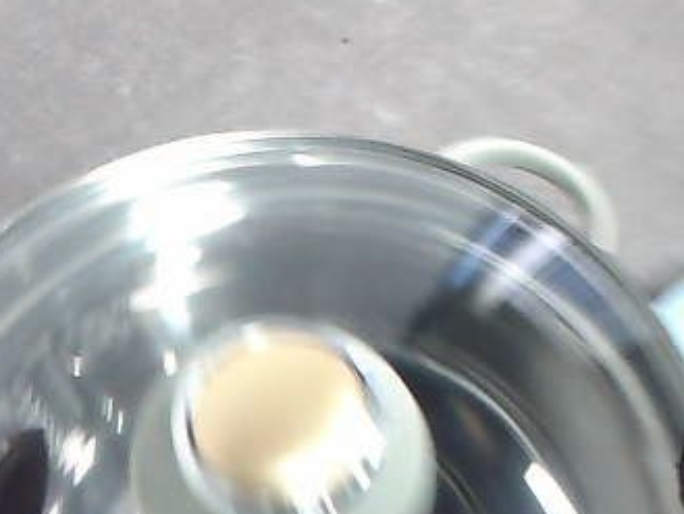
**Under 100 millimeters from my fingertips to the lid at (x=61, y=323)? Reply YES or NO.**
NO

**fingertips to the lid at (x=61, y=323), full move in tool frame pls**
left by 91 millimeters; down by 44 millimeters; forward by 142 millimeters

